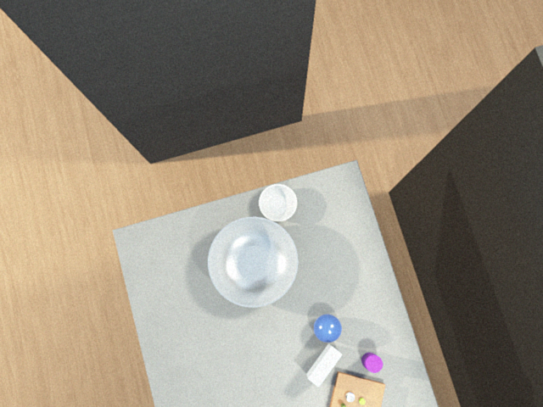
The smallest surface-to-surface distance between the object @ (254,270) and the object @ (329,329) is 86mm.
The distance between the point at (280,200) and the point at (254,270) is 160mm.
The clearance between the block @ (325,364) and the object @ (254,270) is 136mm.
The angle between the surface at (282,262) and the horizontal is 38°.
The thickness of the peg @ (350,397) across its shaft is 17mm.
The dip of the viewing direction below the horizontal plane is 80°.
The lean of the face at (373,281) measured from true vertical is 90°.
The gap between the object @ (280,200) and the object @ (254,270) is 12mm.
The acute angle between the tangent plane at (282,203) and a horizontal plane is 1°.
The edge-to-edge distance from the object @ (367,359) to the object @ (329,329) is 65mm.
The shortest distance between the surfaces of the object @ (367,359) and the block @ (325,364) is 49mm.
